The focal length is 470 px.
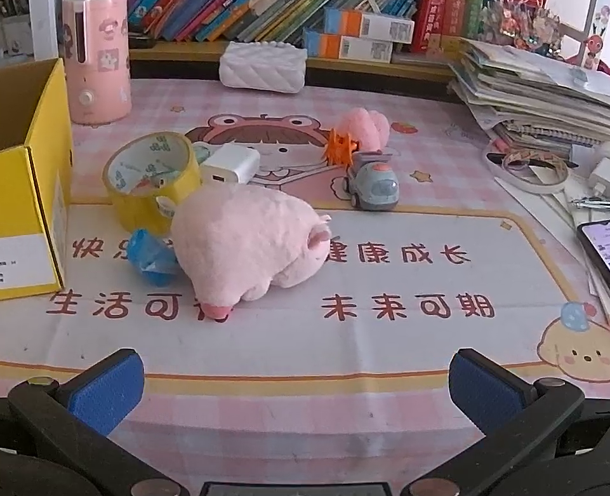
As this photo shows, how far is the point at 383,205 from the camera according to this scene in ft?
1.430

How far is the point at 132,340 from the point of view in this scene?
29.2 cm

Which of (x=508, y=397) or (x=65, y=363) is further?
(x=65, y=363)

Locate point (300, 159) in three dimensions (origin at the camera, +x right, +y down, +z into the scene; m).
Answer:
(-0.005, -0.098, 0.517)

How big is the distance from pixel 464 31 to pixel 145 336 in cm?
81.6

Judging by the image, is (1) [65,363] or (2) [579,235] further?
(2) [579,235]

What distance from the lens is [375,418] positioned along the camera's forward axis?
26.8 cm

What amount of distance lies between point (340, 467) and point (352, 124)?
344 millimetres

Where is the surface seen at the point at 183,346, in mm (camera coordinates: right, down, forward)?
(-78, 64, 295)

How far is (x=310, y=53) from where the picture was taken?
0.723 m

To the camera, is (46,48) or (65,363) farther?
(46,48)

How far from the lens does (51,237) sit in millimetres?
291

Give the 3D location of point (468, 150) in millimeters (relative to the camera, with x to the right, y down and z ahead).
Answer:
(216, -128, 593)

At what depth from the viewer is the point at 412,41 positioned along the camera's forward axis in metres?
0.771

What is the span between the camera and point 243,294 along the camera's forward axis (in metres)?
0.321

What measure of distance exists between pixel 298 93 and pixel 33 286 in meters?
0.498

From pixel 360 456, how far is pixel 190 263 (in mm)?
159

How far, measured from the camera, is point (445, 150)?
1.908 ft

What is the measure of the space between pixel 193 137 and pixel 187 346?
31.4 centimetres

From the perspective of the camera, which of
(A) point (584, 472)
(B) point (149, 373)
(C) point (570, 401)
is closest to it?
(A) point (584, 472)

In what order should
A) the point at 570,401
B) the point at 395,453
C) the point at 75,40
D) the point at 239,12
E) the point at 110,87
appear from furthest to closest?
1. the point at 239,12
2. the point at 110,87
3. the point at 75,40
4. the point at 395,453
5. the point at 570,401

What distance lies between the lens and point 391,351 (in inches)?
12.24
